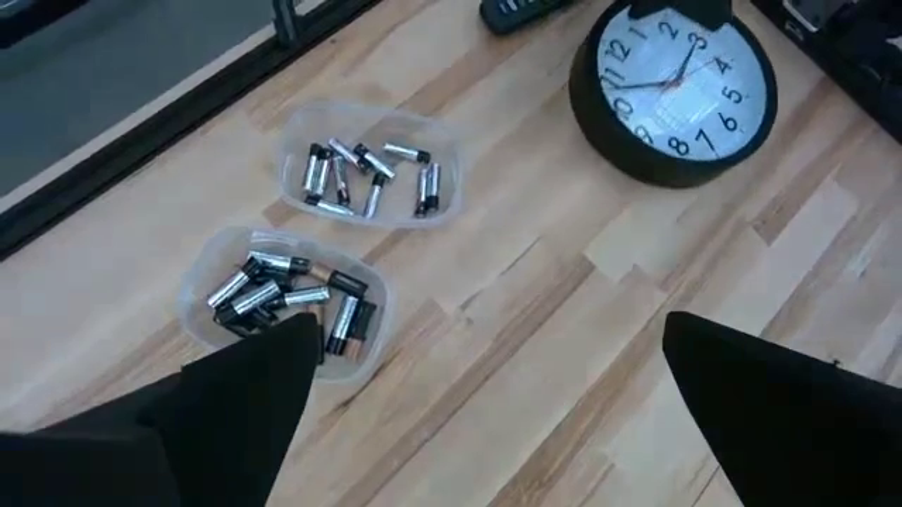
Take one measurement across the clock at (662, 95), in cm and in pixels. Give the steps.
Actual size ≈ 21.5 cm
Endpoints: (569, 81), (775, 113)
Apparent size = sqrt((775 - 569)^2 + (113 - 81)^2) = 208 px
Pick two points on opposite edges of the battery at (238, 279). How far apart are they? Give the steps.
Actual size ≈ 5.3 cm
Endpoints: (209, 306), (258, 262)
Apparent size = sqrt((258 - 209)^2 + (306 - 262)^2) = 66 px
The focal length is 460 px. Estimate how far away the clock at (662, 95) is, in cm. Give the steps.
Distance from the camera = focal length * actual size / apparent size = 460 * 21.5 / 208 = 47.5 cm
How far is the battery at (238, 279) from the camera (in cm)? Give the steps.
Distance from the camera = focal length * actual size / apparent size = 460 * 5.3 / 66 = 36.9 cm
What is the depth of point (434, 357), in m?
0.41
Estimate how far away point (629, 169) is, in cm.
48.8
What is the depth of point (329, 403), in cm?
38.3
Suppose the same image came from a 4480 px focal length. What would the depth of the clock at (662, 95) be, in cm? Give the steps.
Distance from the camera = focal length * actual size / apparent size = 4480 * 21.5 / 208 = 463.1 cm
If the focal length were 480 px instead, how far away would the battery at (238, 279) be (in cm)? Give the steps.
Distance from the camera = focal length * actual size / apparent size = 480 * 5.3 / 66 = 38.5 cm
